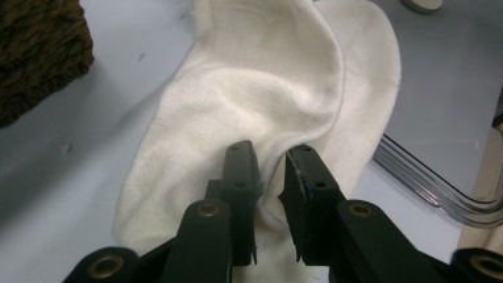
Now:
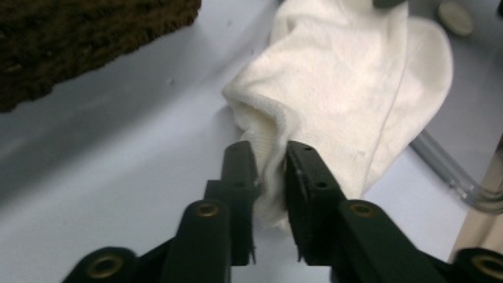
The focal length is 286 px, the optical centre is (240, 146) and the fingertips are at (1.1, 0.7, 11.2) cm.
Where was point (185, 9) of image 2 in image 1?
[68, 58]
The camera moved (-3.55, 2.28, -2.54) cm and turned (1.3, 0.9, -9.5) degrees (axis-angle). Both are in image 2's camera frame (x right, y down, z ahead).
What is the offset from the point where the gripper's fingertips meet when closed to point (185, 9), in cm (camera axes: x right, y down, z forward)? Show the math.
Same point in image 1: (68, 58)
Lens distortion: small
Without the rotation = (68, 58) rotated by (-1.3, -0.9, 9.5) degrees = (80, 37)
Shift in x = 80 - 185 = -105 px
Pixels from centre = 80 - 240 = -160 px
Depth = (focal length * move right - pixels from centre * move ahead) / shift = (286 * (-3.55) - (-160) * (-2.54)) / (-105) = (-1015.3 - 406.4) / (-105) = -1421.7 / (-105) = 13.5 cm
Right of the camera = (x - centre x) * depth / focal length = (185 - 240) * 13.5 / 286 = -2.6 cm
Down from the camera = (y - centre y) * depth / focal length = (9 - 146) * 13.5 / 286 = -6.5 cm
From the fingertips = (right, down, depth) - fingertips = (-2.6, -6.5, 13.5) - (1.1, 0.7, 11.2) = (-3.7, -7.2, 2.3) cm
Between the fingers? no
